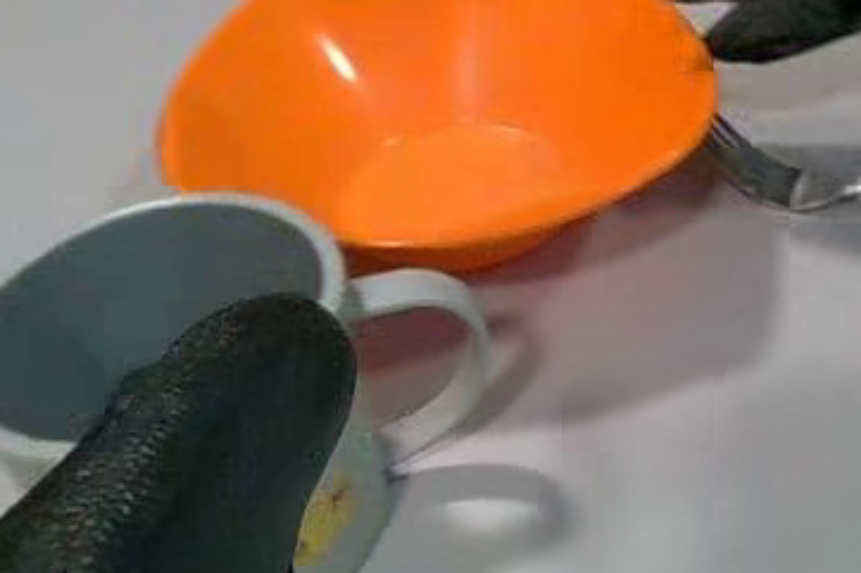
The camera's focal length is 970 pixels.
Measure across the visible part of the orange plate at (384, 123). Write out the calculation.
Physical span ~ 17.7 cm
Opposite edges: (161, 139), (713, 100)
Span in pixels = sqrt((713 - 161)**2 + (139 - 100)**2) = 553 px
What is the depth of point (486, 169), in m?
0.370
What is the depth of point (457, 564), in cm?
24.6
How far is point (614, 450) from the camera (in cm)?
27.1
